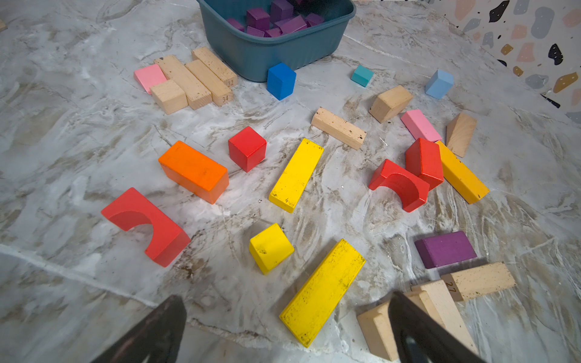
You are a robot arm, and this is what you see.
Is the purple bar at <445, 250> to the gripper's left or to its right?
That's right.
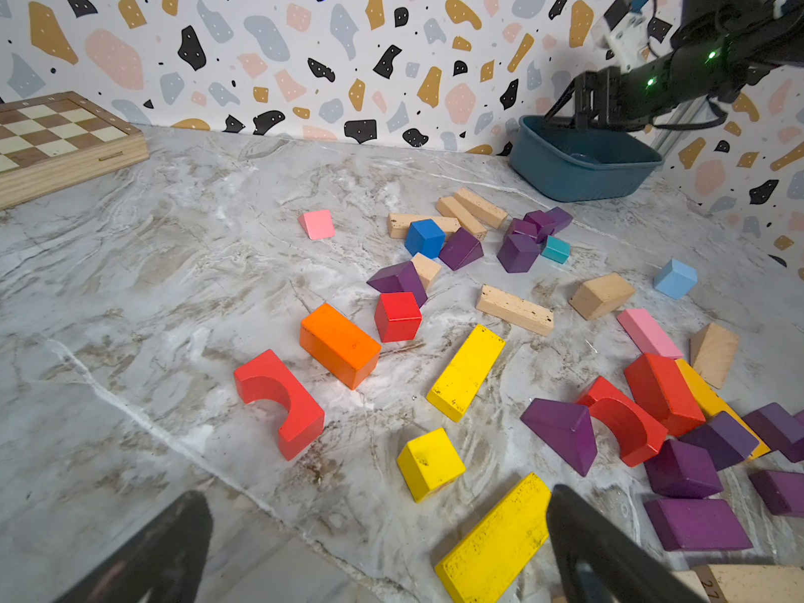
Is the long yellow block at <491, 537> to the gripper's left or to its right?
That's right.
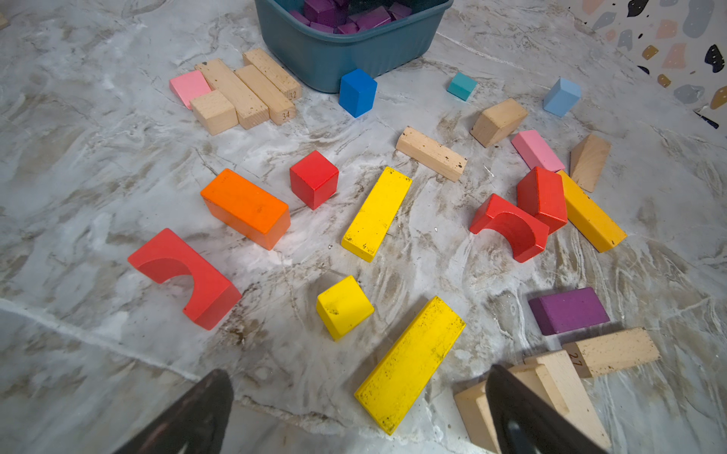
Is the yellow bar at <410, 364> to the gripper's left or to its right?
That's right.
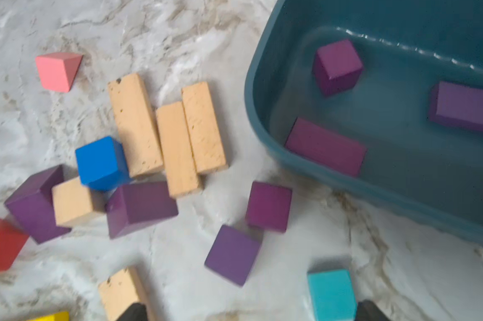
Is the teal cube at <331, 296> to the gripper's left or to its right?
That's right.
